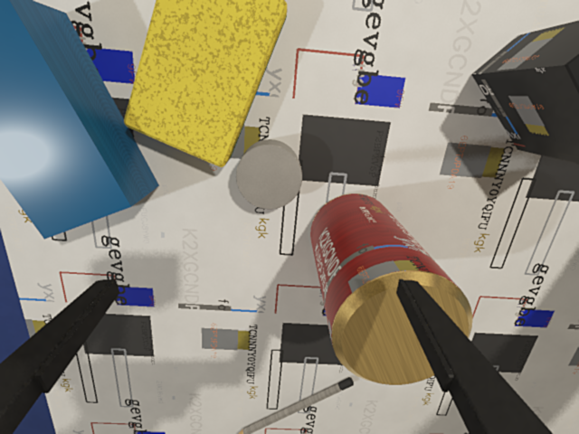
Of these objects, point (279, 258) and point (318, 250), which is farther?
point (279, 258)

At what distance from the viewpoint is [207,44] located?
0.18 metres

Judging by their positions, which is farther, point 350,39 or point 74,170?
point 350,39

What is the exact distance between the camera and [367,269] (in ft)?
0.47

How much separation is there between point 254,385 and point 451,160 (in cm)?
27.7

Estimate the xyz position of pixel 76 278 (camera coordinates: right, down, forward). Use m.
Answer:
(-0.181, 0.052, 0.267)

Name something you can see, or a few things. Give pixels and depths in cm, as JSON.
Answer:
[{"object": "box", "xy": [537, 90], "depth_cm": 17.2}, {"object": "pencil", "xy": [298, 406], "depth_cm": 32.1}, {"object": "can", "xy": [368, 286], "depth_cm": 13.6}, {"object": "sponge", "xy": [203, 72], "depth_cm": 18.8}, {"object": "cylinder", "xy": [269, 174], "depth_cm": 21.2}, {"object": "block", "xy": [61, 126], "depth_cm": 17.6}]

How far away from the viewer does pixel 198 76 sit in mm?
188

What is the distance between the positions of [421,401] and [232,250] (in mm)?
261

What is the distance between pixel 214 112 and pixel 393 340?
162mm

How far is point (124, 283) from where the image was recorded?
0.27 m

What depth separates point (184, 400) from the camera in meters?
0.32

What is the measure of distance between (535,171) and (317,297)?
0.656 ft

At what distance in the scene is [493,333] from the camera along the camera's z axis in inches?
11.83

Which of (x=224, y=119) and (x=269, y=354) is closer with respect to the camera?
(x=224, y=119)

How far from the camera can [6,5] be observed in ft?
0.51

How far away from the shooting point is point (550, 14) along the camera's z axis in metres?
0.20

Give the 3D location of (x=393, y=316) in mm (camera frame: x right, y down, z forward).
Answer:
(46, 44, 139)
